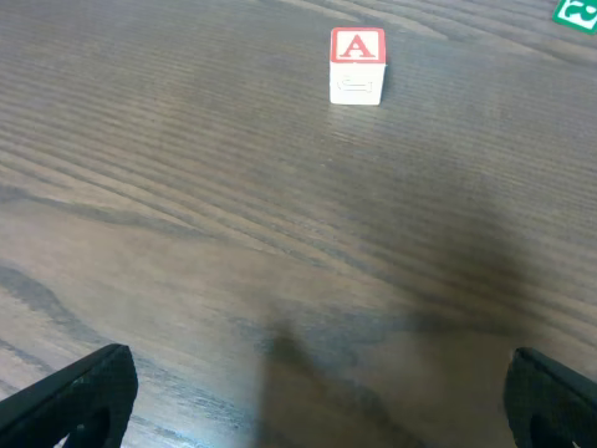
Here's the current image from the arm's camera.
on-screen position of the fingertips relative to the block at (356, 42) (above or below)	Below.
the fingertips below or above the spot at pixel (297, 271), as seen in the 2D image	Below.
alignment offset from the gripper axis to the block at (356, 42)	0.9 inches right and 2.5 inches up.
